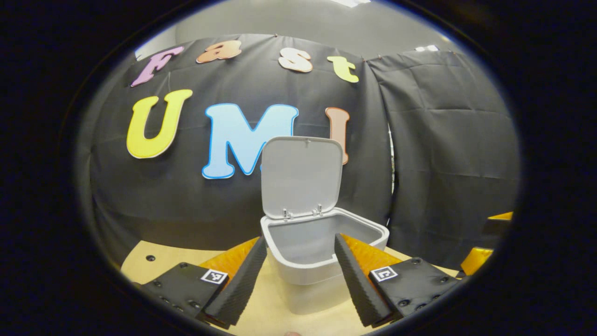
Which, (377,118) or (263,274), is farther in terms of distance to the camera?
(377,118)

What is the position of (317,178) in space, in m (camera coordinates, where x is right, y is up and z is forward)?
(0.051, -0.023, 0.390)

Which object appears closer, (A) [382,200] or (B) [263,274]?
(B) [263,274]

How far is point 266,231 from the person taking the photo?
278 millimetres

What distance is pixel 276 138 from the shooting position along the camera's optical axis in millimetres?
328

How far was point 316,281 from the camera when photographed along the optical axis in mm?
159

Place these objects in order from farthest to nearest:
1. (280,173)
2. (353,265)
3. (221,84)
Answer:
(221,84) > (280,173) > (353,265)

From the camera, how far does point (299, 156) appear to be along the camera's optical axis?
1.180 feet

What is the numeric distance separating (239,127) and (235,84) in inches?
9.69

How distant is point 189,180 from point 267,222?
372 mm

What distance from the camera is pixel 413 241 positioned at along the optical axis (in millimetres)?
560

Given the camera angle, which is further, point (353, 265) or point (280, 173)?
point (280, 173)

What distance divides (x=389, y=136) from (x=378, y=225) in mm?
786

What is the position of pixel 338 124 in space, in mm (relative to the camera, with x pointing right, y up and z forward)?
(205, 271, 717)

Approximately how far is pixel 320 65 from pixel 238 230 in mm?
1095

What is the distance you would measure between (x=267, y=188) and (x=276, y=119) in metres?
0.39

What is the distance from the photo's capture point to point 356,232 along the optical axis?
296 millimetres

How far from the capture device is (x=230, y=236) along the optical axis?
20.67 inches

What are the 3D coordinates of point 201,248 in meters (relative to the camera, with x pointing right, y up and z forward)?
(-0.424, -0.383, 0.464)

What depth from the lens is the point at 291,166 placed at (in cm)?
35.5

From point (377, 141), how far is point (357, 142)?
0.450 ft

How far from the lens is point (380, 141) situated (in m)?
0.78

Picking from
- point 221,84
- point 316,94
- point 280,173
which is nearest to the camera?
point 280,173
